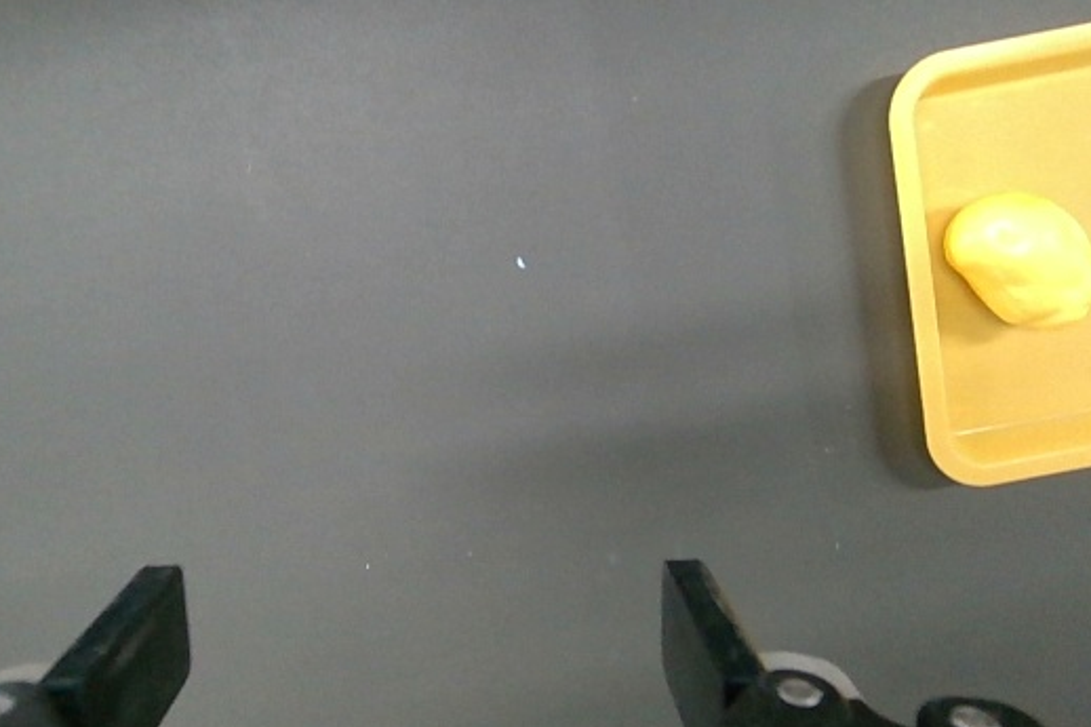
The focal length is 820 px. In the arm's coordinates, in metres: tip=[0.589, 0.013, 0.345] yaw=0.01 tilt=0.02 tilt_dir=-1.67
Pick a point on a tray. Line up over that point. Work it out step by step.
Tray: pixel (925, 323)
Spot straight below the gripper: (463, 350)
Offset right in the image ~ 0.276 m
Offset up in the image ~ 0.015 m
Image right, in the arm's axes = (cos(yaw), sin(yaw)) = (cos(0.01), sin(0.01)) = (1.000, 0.010)
Image up, in the arm's axes = (-sin(yaw), cos(yaw)) = (-0.010, 1.000)
Move = offset right * image right + offset up * image up = 0.276 * (1.000, 0.010) + 0.015 * (-0.010, 1.000) = (0.276, 0.018) m
New position = tip + move = (0.589, 0.013) + (0.276, 0.018) = (0.865, 0.031) m
Distance to move = sqrt(0.276**2 + 0.018**2) = 0.277 m
Lined up to begin with (within 0.02 m)? 0.277 >= 0.02, so no
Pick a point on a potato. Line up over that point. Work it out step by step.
Potato: pixel (1020, 260)
Spot straight below the gripper: (463, 350)
Offset right in the image ~ 0.319 m
Offset up in the image ~ 0.053 m
Image right, in the arm's axes = (cos(yaw), sin(yaw)) = (cos(0.01), sin(0.01)) = (1.000, 0.010)
Image up, in the arm's axes = (-sin(yaw), cos(yaw)) = (-0.010, 1.000)
Move = offset right * image right + offset up * image up = 0.319 * (1.000, 0.010) + 0.053 * (-0.010, 1.000) = (0.318, 0.056) m
New position = tip + move = (0.589, 0.013) + (0.318, 0.056) = (0.907, 0.069) m
Distance to move = sqrt(0.318**2 + 0.056**2) = 0.323 m
Lined up to begin with (within 0.02 m)? 0.323 >= 0.02, so no
